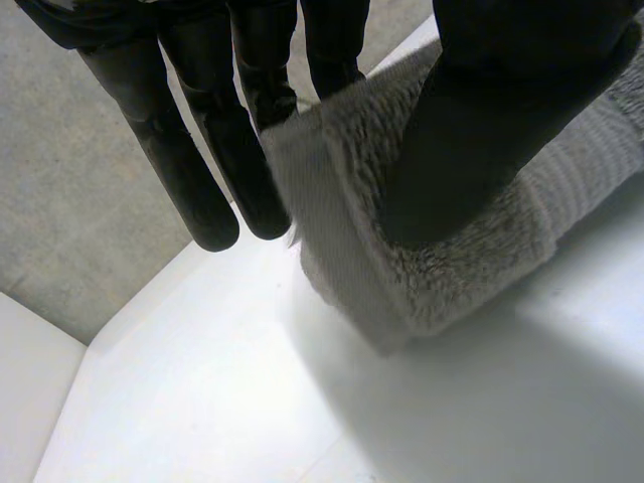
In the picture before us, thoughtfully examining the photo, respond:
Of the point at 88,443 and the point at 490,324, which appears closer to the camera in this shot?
the point at 490,324

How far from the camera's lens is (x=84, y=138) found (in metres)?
0.573

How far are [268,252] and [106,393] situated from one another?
0.766 feet

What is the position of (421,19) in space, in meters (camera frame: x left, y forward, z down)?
(-0.173, 0.691, -0.398)

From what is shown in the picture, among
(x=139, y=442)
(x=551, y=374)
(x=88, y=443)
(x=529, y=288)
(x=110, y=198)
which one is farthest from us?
(x=110, y=198)

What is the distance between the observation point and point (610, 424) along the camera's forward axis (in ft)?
0.364

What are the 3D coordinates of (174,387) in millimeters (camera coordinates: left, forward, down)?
(119, 314, 114)

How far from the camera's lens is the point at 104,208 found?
60.6 cm

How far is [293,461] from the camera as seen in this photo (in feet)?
0.593

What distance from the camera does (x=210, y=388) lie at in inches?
10.78

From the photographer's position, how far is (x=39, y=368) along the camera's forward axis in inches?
20.32

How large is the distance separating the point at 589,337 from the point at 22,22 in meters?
0.701

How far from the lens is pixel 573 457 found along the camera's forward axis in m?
0.111

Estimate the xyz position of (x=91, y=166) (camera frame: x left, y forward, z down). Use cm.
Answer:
(34.7, 58.6, -11.7)

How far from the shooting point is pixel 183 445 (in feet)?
0.815

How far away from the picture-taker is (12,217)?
570 mm

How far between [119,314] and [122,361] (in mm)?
208

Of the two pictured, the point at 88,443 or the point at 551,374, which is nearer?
the point at 551,374

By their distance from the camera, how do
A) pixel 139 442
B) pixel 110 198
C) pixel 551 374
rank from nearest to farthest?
pixel 551 374 < pixel 139 442 < pixel 110 198

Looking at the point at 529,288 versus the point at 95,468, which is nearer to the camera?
the point at 529,288

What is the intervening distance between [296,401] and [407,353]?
68 mm

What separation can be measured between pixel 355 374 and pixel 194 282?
1.094 ft

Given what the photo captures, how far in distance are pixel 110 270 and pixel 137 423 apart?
15.17 inches
